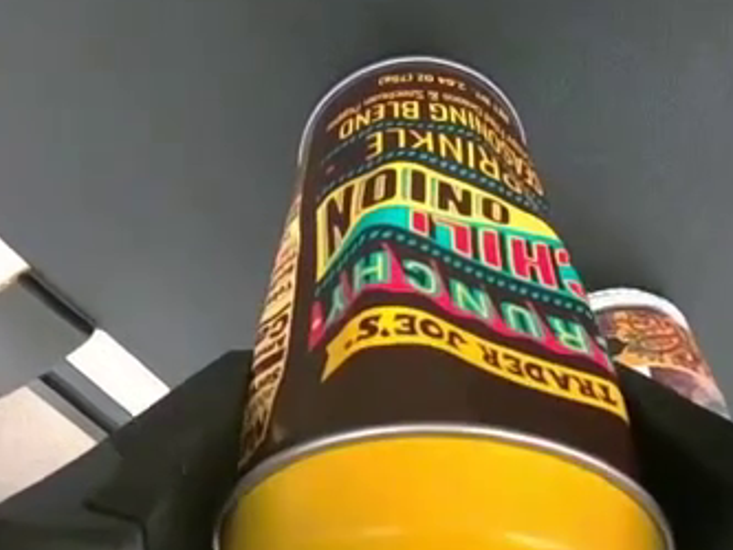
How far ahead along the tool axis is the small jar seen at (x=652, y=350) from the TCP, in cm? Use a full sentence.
The small jar seen at (x=652, y=350) lies ahead of the gripper tips, along the gripper axis, by 4.3 centimetres.
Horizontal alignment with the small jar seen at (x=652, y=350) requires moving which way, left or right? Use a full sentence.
Aligning the TCP with the small jar seen at (x=652, y=350) requires a shift to the right.
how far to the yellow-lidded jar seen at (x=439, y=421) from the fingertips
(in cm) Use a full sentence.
The distance from the fingertips to the yellow-lidded jar seen at (x=439, y=421) is 4.3 centimetres.
